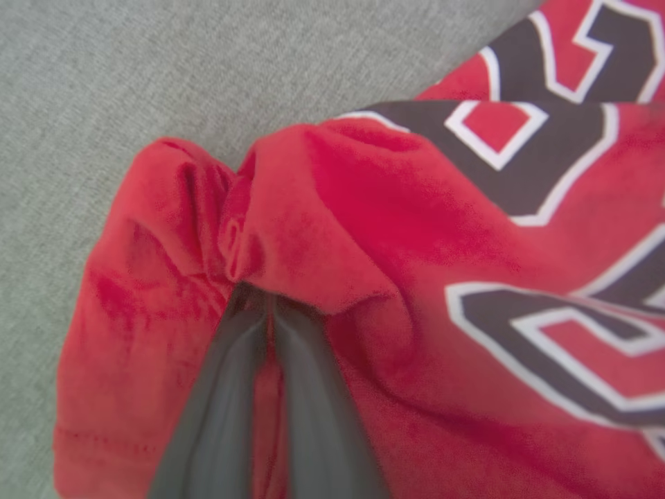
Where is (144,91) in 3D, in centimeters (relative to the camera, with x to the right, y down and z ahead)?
(-5.3, -4.5, 8.8)

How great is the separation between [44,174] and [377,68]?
0.10 metres

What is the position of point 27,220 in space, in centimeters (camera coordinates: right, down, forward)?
(-8.6, -0.8, 8.4)

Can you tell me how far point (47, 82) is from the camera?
0.277ft

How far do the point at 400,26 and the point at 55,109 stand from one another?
101 mm

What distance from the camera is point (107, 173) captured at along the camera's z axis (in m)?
0.09

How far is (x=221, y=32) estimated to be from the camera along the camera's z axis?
90 millimetres

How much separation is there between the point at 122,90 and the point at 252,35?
0.04 m

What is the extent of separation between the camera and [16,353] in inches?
3.27

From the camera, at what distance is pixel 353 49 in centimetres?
9.4

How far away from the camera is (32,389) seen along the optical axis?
0.274 feet

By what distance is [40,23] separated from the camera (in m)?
0.08

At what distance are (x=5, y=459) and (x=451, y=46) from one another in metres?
0.17

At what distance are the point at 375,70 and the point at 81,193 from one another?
9.0 cm

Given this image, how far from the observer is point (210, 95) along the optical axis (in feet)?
0.30

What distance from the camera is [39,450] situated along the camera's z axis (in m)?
0.08

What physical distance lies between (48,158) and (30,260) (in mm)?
30

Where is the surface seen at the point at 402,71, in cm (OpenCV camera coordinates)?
(2.0, -5.0, 9.6)
